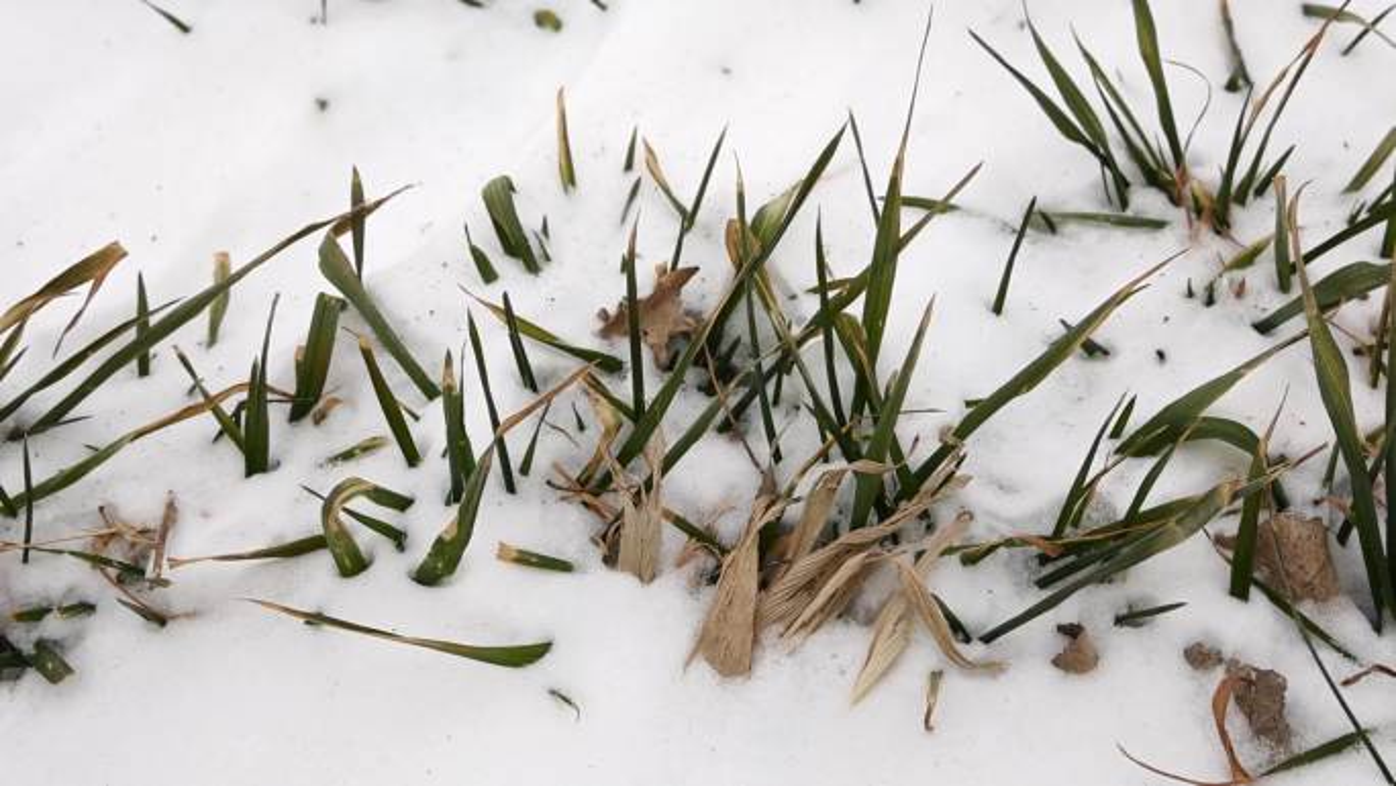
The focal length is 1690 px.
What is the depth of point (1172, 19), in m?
0.631
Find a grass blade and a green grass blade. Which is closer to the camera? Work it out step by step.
Grass blade: pixel (427, 644), depth ≈ 49.2 cm
Green grass blade: pixel (719, 317), depth ≈ 54.4 cm
Compare the depths: 49.2 < 54.4
Closer to the camera: grass blade
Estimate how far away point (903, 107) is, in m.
0.618
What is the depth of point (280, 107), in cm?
65.1
